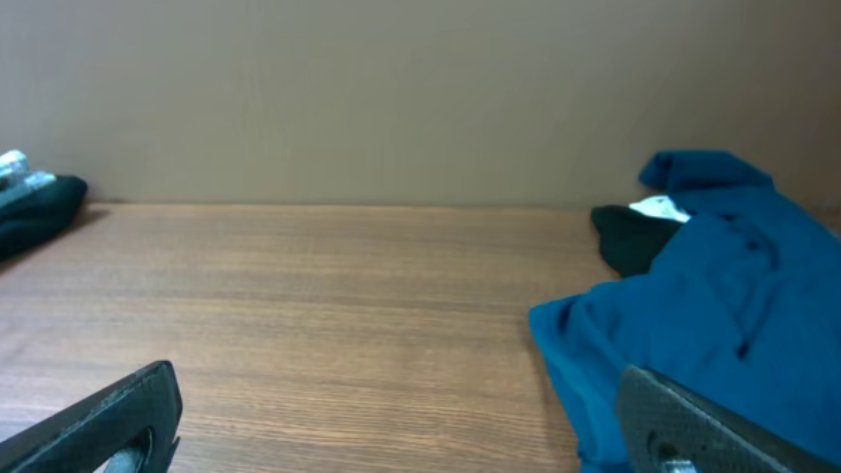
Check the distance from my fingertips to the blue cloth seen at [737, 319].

~37.6 centimetres

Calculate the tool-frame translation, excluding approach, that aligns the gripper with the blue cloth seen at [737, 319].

right: 26.2 centimetres, down: 15.1 centimetres

